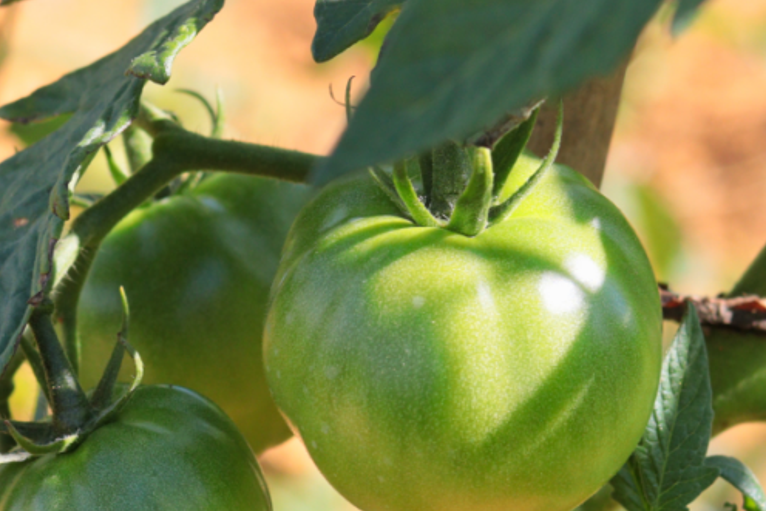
distance from camera to the tomato calyx at x=465, y=179? [cm] -> 40.3 cm or so.
If you measured straight from the large green tomato at x=465, y=352 to the tomato calyx at x=465, y=179 with a ruler, what would you get? [cm] -> I'd say 3.6 cm.
